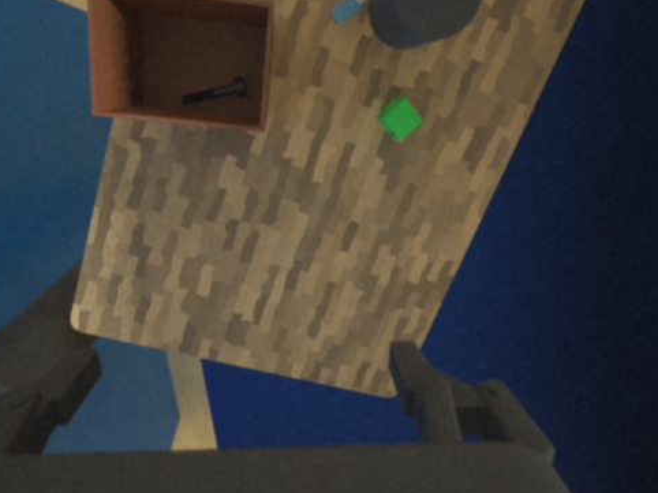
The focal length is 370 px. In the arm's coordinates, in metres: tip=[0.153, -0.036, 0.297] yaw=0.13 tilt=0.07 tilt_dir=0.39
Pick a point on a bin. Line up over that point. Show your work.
Bin: pixel (178, 53)
Going straight down, the gripper lands at: (264, 188)
Offset right in the image: about -0.061 m
Offset up in the image: about 0.107 m
Image right, in the arm's axes = (cos(yaw), sin(yaw)) = (cos(0.13), sin(0.13)) = (0.992, 0.130)
Image up, in the arm's axes = (-sin(yaw), cos(yaw)) = (-0.130, 0.992)
Move = offset right * image right + offset up * image up = -0.061 * (0.992, 0.130) + 0.107 * (-0.130, 0.992) = (-0.074, 0.098) m
Goal = tip + move = (0.153, -0.036) + (-0.074, 0.098) = (0.079, 0.062) m
Distance to move = sqrt((-0.074)^2 + 0.098^2) = 0.123 m
Lined up before moving (within 0.02 m)? 0.123 >= 0.02, so no
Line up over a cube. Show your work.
Cube: pixel (399, 118)
Going straight down, the gripper lands at: (264, 188)
Offset right in the image: about 0.107 m
Offset up in the image: about 0.059 m
Image right, in the arm's axes = (cos(yaw), sin(yaw)) = (cos(0.13), sin(0.13)) = (0.992, 0.130)
Image up, in the arm's axes = (-sin(yaw), cos(yaw)) = (-0.130, 0.992)
Move = offset right * image right + offset up * image up = 0.107 * (0.992, 0.130) + 0.059 * (-0.130, 0.992) = (0.098, 0.072) m
Goal = tip + move = (0.153, -0.036) + (0.098, 0.072) = (0.251, 0.036) m
Distance to move = sqrt(0.098^2 + 0.072^2) = 0.122 m
Lined up before moving (within 0.02 m)? 0.122 >= 0.02, so no
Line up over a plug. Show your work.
Plug: pixel (347, 7)
Going straight down, the gripper lands at: (264, 188)
Offset right in the image: about 0.068 m
Offset up in the image: about 0.139 m
Image right, in the arm's axes = (cos(yaw), sin(yaw)) = (cos(0.13), sin(0.13)) = (0.992, 0.130)
Image up, in the arm's axes = (-sin(yaw), cos(yaw)) = (-0.130, 0.992)
Move = offset right * image right + offset up * image up = 0.068 * (0.992, 0.130) + 0.139 * (-0.130, 0.992) = (0.049, 0.147) m
Goal = tip + move = (0.153, -0.036) + (0.049, 0.147) = (0.202, 0.111) m
Distance to move = sqrt(0.049^2 + 0.147^2) = 0.155 m
Lined up before moving (within 0.02 m)? 0.155 >= 0.02, so no
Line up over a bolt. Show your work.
Bolt: pixel (217, 92)
Going straight down, the gripper lands at: (264, 188)
Offset right in the image: about -0.031 m
Offset up in the image: about 0.079 m
Image right, in the arm's axes = (cos(yaw), sin(yaw)) = (cos(0.13), sin(0.13)) = (0.992, 0.130)
Image up, in the arm's axes = (-sin(yaw), cos(yaw)) = (-0.130, 0.992)
Move = offset right * image right + offset up * image up = -0.031 * (0.992, 0.130) + 0.079 * (-0.130, 0.992) = (-0.041, 0.074) m
Goal = tip + move = (0.153, -0.036) + (-0.041, 0.074) = (0.112, 0.038) m
Distance to move = sqrt((-0.041)^2 + 0.074^2) = 0.085 m
Lined up before moving (within 0.02 m)? 0.085 >= 0.02, so no
